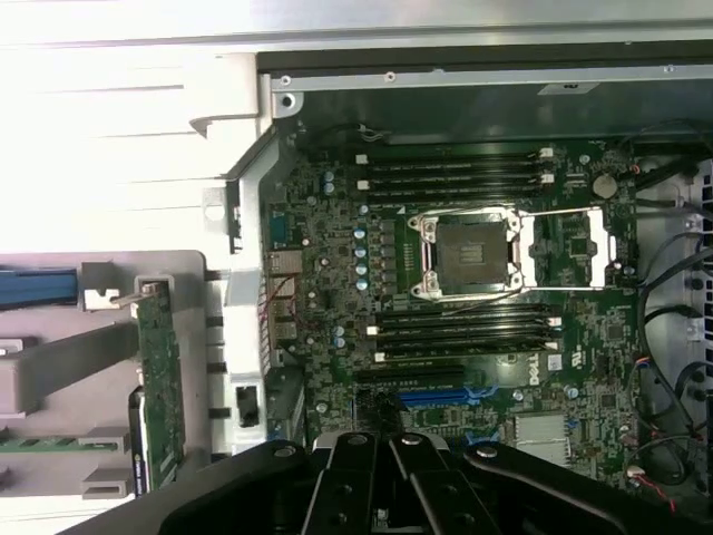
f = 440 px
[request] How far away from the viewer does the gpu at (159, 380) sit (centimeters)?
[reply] 31 centimeters
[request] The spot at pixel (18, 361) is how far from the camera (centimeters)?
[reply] 23 centimeters
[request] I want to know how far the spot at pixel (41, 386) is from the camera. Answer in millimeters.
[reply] 247 millimeters
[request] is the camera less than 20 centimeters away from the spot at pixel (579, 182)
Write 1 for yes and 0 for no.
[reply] 0
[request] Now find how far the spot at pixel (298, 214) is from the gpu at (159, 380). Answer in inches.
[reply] 6 inches
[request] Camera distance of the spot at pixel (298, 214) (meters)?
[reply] 0.36 meters
